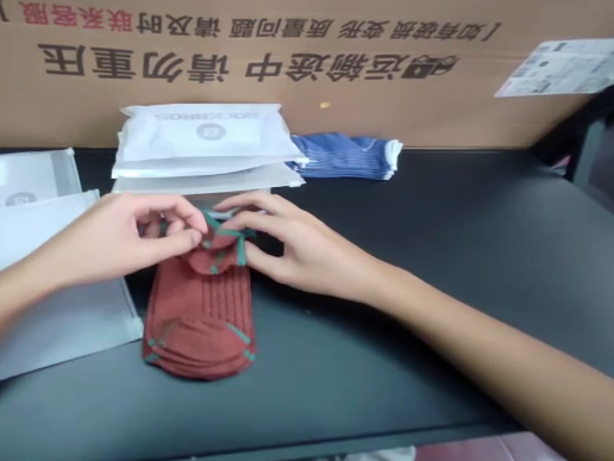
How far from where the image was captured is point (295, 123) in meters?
0.491

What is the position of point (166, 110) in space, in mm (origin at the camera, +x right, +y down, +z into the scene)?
(-145, -166, 356)

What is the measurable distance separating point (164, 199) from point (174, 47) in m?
0.199

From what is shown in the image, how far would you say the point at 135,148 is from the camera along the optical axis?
0.334 meters

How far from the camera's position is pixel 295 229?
1.088 feet

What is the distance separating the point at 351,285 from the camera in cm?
33.2

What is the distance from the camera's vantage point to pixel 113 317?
0.306 metres

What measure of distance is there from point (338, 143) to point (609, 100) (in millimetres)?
374

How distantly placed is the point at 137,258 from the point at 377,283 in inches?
7.30

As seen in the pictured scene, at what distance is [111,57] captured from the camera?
29.7 centimetres

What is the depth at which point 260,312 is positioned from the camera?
1.188ft

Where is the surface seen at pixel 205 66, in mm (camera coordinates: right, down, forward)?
(-96, -217, 334)

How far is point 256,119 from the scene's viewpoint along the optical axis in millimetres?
385

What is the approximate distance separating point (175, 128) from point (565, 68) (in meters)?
0.500

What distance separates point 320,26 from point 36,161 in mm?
379

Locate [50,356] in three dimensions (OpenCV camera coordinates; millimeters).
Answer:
(-188, 125, 275)

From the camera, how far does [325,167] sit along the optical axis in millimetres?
490

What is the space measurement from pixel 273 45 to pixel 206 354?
0.363 metres
